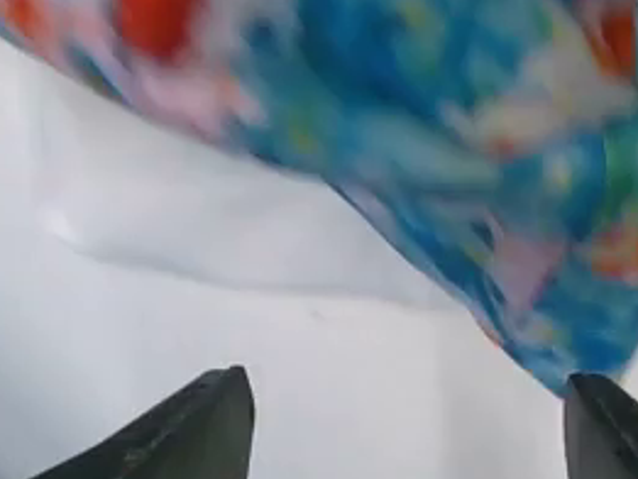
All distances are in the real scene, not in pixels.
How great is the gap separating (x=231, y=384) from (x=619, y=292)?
0.09 m

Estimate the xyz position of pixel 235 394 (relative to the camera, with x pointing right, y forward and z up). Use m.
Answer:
(-0.012, 0.145, -0.023)

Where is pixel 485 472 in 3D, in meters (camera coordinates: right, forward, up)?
(0.047, 0.263, -0.066)

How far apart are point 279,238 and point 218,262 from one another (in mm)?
21

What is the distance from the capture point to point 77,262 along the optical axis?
0.29 m

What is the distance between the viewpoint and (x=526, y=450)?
25.7cm

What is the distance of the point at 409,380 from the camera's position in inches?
10.32

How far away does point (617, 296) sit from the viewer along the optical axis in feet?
0.63

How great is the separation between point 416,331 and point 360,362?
2.0 centimetres

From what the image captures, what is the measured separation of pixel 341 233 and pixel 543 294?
7.3cm

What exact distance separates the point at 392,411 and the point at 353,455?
0.02 meters

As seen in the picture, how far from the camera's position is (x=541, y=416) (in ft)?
0.83

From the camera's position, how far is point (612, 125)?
0.591 feet

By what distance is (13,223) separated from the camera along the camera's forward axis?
0.946 ft

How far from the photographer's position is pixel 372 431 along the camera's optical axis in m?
0.27

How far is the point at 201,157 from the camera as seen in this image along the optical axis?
0.26m

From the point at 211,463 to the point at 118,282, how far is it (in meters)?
0.16

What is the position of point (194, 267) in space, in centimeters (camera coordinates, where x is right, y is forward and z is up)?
(-3.4, 27.3, -0.8)
